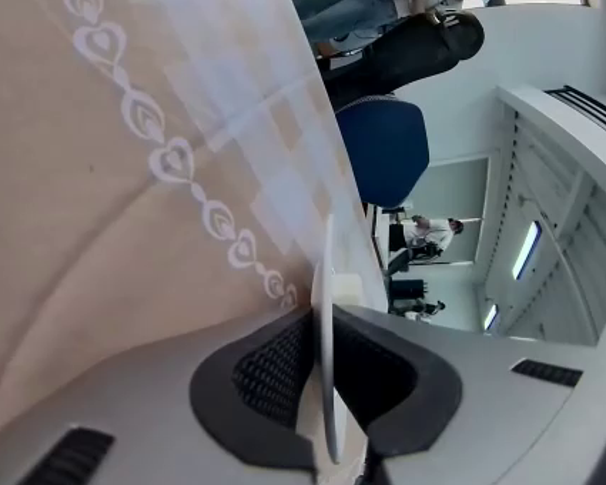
Between the surface at (x=378, y=190) and the surface at (x=211, y=251), the object deeper in the scene is the surface at (x=378, y=190).
Measured in 3D, the distance from the surface at (x=378, y=190) to the surface at (x=447, y=94) is 2907 mm.
The surface at (x=481, y=181) lies at roughly 3089 mm from the camera.
